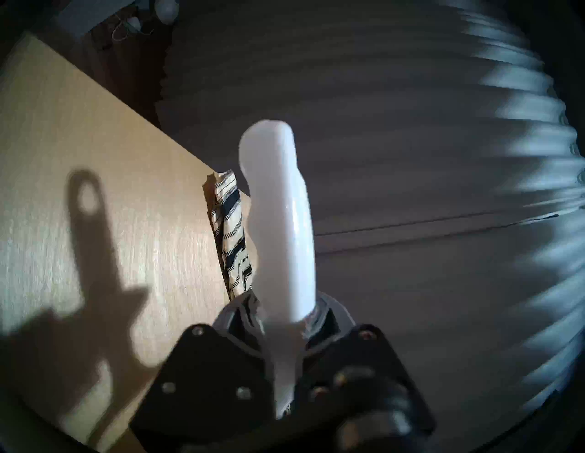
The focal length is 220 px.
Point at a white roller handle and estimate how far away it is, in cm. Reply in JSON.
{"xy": [279, 230], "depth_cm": 8.5}
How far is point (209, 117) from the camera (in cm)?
114.2
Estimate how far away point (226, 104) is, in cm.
113.8
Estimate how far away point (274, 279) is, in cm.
8.8
